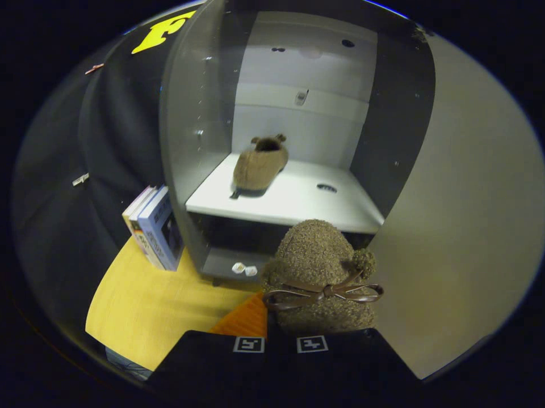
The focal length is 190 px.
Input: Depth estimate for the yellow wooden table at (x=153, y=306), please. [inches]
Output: Maybe 14.2 inches.
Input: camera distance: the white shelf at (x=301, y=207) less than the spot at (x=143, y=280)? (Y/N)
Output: Y
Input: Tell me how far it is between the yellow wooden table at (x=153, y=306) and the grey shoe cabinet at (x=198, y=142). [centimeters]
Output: 49.2 centimeters
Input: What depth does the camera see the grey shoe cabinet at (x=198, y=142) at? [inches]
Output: About 11.0 inches from the camera.
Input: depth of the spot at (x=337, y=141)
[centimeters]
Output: Maybe 46.1 centimeters.
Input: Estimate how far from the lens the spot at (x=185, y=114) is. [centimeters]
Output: It's 21.1 centimeters away.
